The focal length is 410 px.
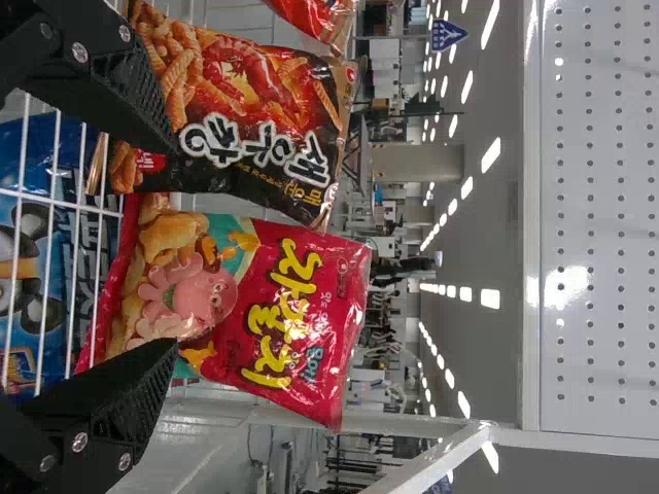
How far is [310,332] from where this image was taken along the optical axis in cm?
35.6

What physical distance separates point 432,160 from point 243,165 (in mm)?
6296

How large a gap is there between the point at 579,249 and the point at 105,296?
0.406m

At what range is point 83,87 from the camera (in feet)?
0.383

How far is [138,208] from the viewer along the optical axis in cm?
34.0

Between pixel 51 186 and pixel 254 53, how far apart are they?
21.0cm

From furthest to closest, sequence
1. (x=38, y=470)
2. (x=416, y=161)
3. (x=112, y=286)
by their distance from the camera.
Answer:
(x=416, y=161) > (x=112, y=286) > (x=38, y=470)

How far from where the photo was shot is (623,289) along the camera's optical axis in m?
0.354

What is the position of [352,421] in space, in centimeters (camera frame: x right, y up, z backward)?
(1.7, -16.7, -38.2)

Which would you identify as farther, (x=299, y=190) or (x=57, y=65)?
(x=299, y=190)

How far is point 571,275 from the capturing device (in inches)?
14.10

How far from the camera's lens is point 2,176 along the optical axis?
34.0 cm

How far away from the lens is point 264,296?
34.5cm

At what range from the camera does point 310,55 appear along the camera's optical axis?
37.2cm

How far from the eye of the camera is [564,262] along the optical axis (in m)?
0.360

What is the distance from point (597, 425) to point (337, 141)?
0.343 metres

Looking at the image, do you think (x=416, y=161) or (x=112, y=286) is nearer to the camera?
(x=112, y=286)

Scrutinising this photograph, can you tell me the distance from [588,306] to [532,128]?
0.553 ft

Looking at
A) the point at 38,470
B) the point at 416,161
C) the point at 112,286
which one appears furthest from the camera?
the point at 416,161

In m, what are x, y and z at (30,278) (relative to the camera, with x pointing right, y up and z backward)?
(-0.272, -0.030, -0.360)

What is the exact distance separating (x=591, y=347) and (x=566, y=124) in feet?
0.661

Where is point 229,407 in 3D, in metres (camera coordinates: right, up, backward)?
(-0.104, -0.161, -0.400)

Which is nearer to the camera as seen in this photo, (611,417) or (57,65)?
(57,65)
